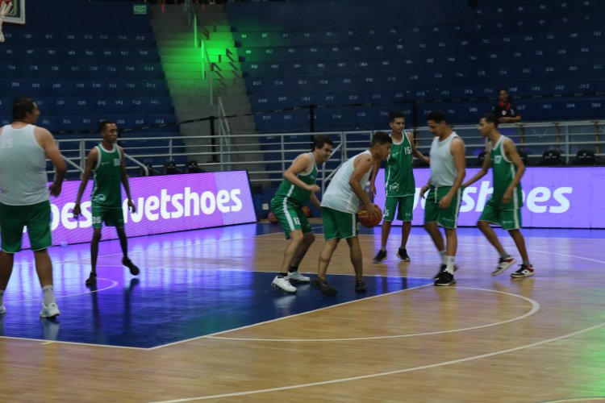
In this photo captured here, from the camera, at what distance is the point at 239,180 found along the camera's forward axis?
19.3 m

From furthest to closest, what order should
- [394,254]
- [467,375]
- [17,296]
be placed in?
[394,254] > [17,296] > [467,375]

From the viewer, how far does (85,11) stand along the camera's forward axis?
28.0 m

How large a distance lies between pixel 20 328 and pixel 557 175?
36.1 ft

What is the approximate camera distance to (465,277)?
35.3 ft

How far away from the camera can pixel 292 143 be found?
2219 cm

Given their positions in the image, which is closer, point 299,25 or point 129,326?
point 129,326

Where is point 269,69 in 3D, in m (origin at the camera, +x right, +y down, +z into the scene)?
(-0.94, -3.79, 26.97)

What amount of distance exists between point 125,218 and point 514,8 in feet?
45.8

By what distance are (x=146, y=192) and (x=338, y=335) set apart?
10.1 meters

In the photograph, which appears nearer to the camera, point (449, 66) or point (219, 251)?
point (219, 251)

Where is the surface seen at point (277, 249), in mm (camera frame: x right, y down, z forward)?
(-386, 728, 14234)

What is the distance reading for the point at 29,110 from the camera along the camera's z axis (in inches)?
326

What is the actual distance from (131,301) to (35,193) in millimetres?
1830

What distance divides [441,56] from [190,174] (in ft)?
32.6

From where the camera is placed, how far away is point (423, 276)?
10930mm

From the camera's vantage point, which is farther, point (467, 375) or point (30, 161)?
point (30, 161)

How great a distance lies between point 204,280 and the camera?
11.1 metres

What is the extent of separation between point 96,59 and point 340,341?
20774 mm

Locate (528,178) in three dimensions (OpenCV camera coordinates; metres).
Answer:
(4.04, -0.41, 16.75)

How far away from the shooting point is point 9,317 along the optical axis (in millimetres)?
8781

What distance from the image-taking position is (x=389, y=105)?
2447cm

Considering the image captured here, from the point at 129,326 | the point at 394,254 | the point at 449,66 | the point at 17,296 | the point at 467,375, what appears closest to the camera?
the point at 467,375
